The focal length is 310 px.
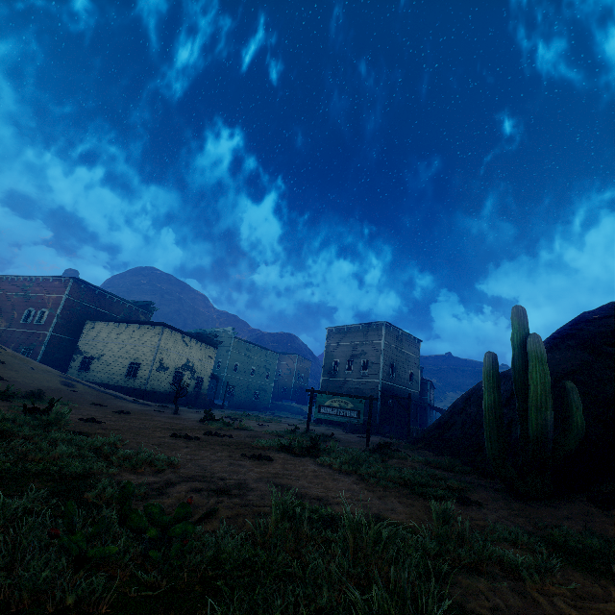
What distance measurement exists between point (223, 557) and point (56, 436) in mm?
4924

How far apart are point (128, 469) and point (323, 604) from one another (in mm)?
3640

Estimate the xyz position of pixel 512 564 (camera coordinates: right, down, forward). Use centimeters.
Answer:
(184, 231, 276)

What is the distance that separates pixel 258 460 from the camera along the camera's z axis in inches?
263

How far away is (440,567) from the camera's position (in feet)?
8.31

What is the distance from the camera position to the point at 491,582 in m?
2.58

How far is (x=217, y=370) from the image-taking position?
2015 inches

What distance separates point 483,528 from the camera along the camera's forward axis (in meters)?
4.18

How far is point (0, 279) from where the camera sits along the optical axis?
35969 mm

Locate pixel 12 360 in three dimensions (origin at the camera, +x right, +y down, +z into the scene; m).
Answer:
(-16.01, 2.90, 16.72)

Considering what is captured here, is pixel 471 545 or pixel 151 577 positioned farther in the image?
pixel 471 545

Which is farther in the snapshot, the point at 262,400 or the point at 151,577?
the point at 262,400

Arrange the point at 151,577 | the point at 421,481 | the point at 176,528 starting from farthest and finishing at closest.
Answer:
the point at 421,481 → the point at 176,528 → the point at 151,577

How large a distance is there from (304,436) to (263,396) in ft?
148

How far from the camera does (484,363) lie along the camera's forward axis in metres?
7.24

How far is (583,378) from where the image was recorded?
8.26m

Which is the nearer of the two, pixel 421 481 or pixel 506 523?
pixel 506 523

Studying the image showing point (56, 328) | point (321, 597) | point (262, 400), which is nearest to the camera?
point (321, 597)

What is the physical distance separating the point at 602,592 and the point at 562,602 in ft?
2.55

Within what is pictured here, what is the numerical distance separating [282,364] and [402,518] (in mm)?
70936

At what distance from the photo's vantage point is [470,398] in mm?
13484

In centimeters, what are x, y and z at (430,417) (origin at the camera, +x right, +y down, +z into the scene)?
(1574, 1413, 3950)

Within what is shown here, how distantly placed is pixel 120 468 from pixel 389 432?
27.2 metres
